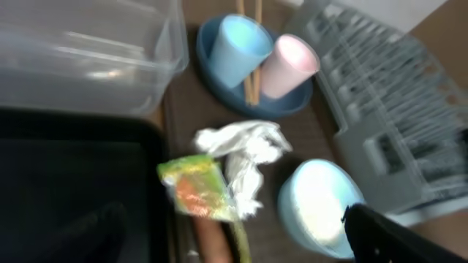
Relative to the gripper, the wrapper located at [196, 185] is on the left.
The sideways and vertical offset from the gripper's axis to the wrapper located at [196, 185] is 3.6 centimeters left and 7.0 centimeters down.
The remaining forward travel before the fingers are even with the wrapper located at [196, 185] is 10.5 centimeters.
